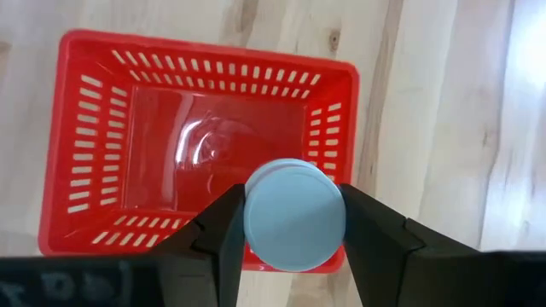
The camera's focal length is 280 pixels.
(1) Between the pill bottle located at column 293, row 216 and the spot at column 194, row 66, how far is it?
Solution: 10.6 cm
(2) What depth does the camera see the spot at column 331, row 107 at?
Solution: 16.9 cm
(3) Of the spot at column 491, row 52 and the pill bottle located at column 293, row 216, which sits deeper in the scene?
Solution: the spot at column 491, row 52
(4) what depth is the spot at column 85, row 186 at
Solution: 15.5 cm
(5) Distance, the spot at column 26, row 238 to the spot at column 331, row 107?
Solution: 21.7 cm
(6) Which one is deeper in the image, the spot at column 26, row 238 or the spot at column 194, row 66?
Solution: the spot at column 26, row 238
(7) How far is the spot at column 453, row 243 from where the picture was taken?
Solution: 6.3 cm
